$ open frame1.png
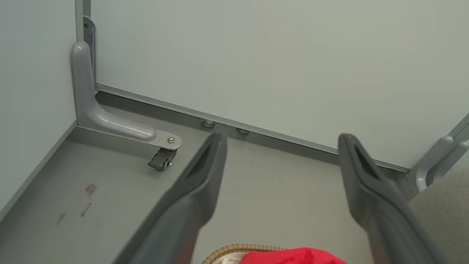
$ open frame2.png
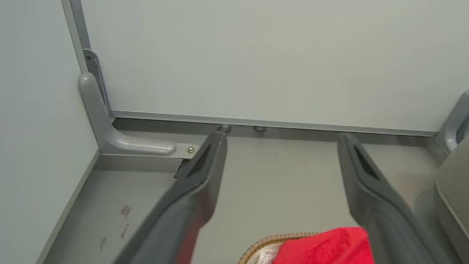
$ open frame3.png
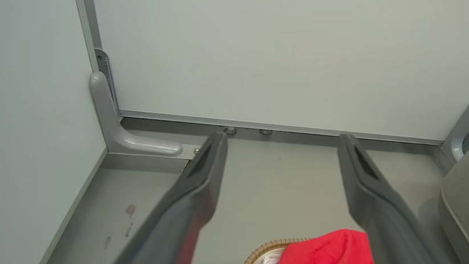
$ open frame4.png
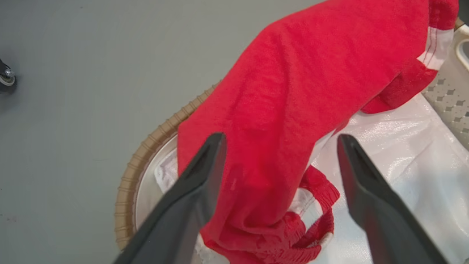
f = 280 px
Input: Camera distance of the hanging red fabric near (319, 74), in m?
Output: 0.171m
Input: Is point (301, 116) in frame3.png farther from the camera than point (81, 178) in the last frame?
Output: yes
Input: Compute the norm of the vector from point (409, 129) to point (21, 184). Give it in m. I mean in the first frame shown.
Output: 0.865m
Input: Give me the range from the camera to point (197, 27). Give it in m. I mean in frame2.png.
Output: 0.586m
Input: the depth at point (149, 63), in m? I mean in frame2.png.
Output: 0.639m
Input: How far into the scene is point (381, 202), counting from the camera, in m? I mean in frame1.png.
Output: 0.070m
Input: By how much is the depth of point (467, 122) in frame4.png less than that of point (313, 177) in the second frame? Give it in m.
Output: 0.485m
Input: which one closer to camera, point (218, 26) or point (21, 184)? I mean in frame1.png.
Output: point (21, 184)
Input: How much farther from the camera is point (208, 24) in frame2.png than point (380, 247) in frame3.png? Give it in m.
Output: 0.515m
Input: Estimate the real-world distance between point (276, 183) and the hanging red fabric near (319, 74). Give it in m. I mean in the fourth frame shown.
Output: 0.075m
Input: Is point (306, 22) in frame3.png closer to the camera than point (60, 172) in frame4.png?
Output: no
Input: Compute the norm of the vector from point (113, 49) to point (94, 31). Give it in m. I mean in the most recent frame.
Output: 0.044m
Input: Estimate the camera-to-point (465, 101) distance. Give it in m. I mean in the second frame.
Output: 0.674m
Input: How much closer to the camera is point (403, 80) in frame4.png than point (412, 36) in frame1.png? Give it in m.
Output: 0.338m
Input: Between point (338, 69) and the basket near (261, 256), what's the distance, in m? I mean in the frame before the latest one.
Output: 0.456m
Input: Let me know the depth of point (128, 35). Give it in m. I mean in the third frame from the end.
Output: 0.600m
